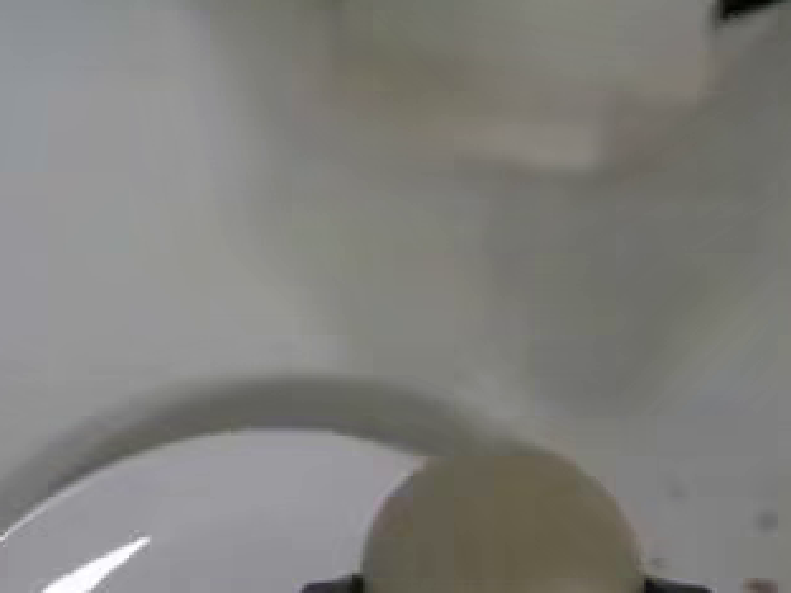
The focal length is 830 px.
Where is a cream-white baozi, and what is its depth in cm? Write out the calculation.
Position in the image: (498, 561)
Endpoints: (361, 563), (642, 563)
Apparent size = 642 - 361 = 281 px
True size ≈ 7.7 cm
Depth = focal length · true size / apparent size = 830 · 7.7 / 281 = 22.7 cm
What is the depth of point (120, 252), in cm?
35.0
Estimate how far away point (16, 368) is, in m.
0.34
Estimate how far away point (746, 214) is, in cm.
38.4
